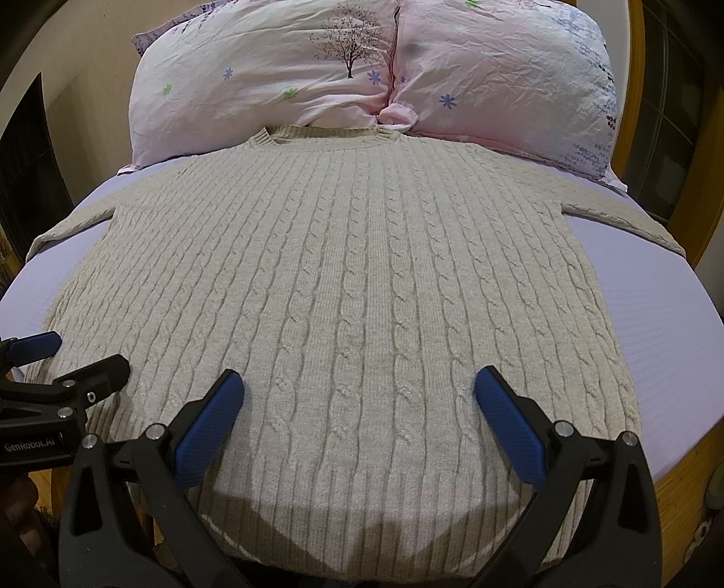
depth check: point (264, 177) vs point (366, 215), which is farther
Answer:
point (264, 177)
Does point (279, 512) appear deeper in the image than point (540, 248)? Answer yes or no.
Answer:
no
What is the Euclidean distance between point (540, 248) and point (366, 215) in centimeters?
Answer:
14.1 centimeters
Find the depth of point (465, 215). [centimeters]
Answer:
20.9 centimeters
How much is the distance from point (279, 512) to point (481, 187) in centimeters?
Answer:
29.1 centimeters
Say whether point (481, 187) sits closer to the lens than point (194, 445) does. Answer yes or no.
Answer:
no
